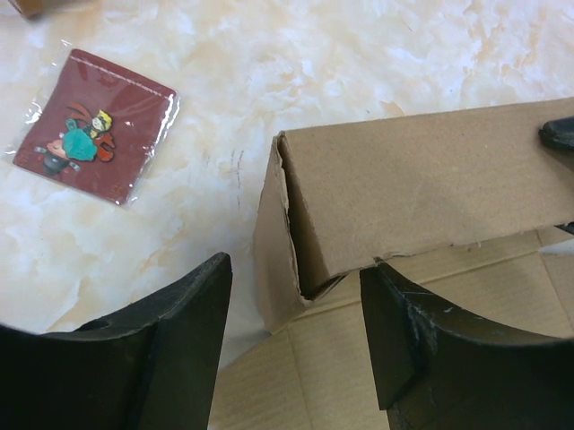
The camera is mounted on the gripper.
- the dark-red card distance from viewpoint: 18 centimeters
- depth to the cardboard at [360, 193]: 10 centimeters
- object width the dark-red card: 6 centimeters
